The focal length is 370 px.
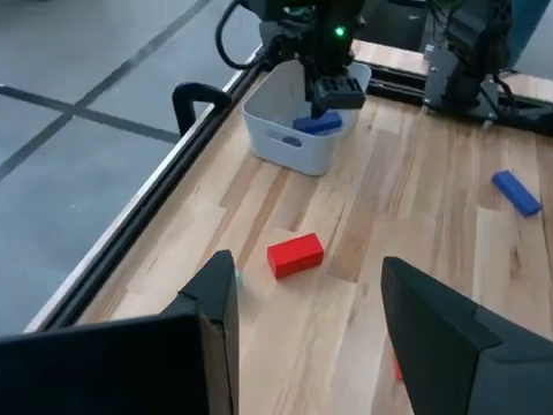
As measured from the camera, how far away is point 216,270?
0.087 m

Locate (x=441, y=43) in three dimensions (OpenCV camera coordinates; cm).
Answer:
(33.1, -32.9, 72.1)

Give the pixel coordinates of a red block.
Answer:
[295,254]

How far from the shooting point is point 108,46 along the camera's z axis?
244.8 centimetres

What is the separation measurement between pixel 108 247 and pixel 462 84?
0.580m

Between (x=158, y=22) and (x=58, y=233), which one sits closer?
(x=58, y=233)

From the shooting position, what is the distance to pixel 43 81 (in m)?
2.213

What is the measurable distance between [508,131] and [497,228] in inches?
8.75

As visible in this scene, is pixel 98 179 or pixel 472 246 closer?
pixel 472 246

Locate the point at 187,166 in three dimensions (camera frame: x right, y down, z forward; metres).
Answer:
(-0.127, -0.059, 0.549)

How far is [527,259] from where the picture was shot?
0.444 metres

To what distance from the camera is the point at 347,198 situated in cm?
51.3

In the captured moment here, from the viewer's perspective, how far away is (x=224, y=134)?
23.60 inches

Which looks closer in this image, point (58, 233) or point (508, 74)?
point (508, 74)

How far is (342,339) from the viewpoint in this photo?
39.0 cm

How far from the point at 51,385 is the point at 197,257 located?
1.390ft

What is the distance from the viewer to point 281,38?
0.438 m

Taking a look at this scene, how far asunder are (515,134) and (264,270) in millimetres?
484
